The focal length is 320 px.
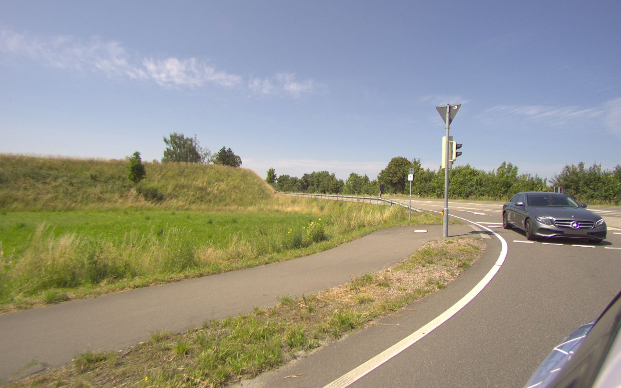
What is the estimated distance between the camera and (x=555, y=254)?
7.62 m

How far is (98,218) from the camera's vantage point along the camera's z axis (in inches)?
1126

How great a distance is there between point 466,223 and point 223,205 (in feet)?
124

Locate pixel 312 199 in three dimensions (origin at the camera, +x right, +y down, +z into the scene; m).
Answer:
(1.03, 1.47, 52.95)

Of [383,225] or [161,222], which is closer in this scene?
[383,225]

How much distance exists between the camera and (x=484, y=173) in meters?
51.4

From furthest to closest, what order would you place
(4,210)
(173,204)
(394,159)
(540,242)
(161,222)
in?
(394,159) > (173,204) > (4,210) > (161,222) > (540,242)

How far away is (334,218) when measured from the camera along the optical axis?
108ft

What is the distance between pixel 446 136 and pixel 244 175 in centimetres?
5147

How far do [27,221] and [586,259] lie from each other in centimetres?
3100

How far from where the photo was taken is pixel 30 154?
3945 cm

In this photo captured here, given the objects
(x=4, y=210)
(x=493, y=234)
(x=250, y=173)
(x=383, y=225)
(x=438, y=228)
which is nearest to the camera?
(x=493, y=234)

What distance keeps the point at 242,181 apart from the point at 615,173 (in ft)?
164

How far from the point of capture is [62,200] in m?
35.2

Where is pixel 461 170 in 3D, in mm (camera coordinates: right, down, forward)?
(26794, -3295, 55364)

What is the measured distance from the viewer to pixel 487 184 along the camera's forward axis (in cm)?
4970

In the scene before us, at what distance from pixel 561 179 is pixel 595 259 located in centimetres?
4089

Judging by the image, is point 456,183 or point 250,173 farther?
point 250,173

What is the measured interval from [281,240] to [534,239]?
7.87 metres

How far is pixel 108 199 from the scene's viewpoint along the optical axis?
38.5 m

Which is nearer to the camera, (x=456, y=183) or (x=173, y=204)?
(x=173, y=204)

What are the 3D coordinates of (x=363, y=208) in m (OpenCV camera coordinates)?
(5.35, 1.60, 30.07)

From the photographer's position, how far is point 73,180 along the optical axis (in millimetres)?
38752
